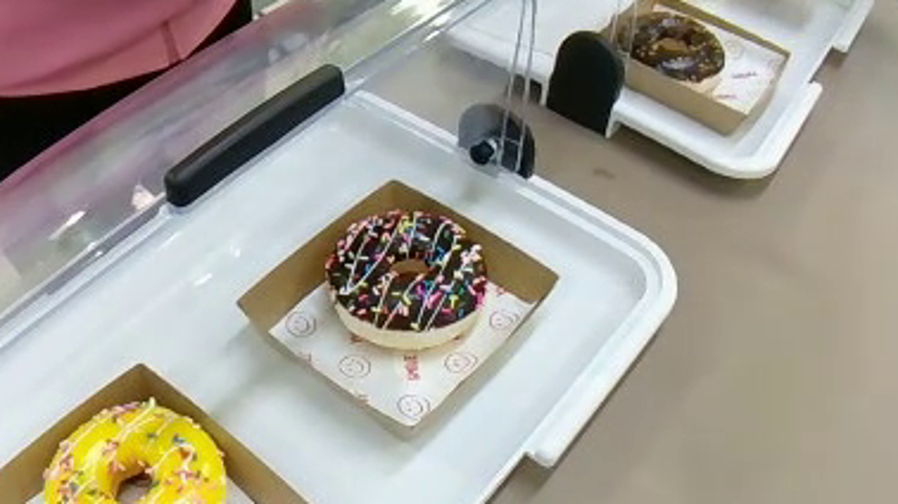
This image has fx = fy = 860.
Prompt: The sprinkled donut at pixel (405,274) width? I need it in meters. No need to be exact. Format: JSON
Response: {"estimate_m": 0.09}

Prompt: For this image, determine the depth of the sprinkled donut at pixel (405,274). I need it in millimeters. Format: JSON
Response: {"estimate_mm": 485}

